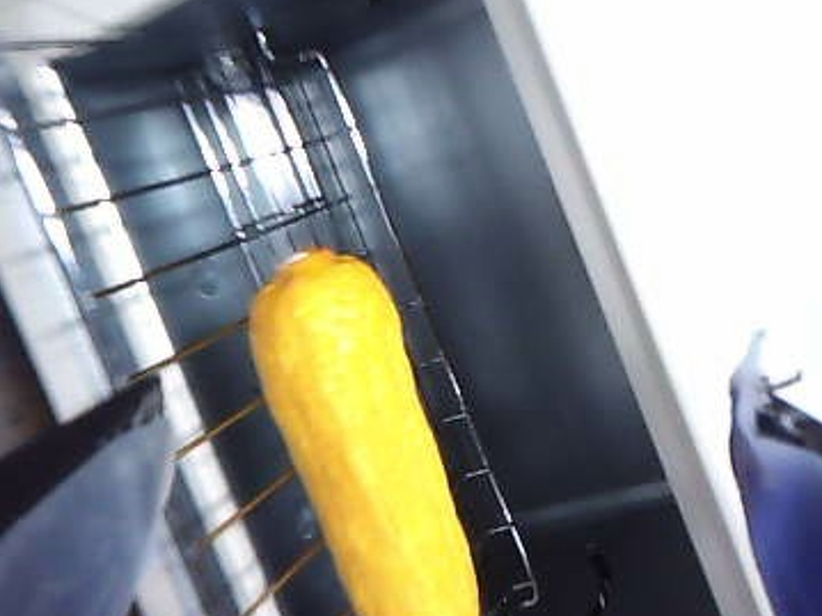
the corn near (358,463) lateral displacement: left: 3 cm
the corn near (358,463) distance along gripper axis: 13 cm
the corn near (358,463) height off gripper centerline, wrist view: down: 10 cm
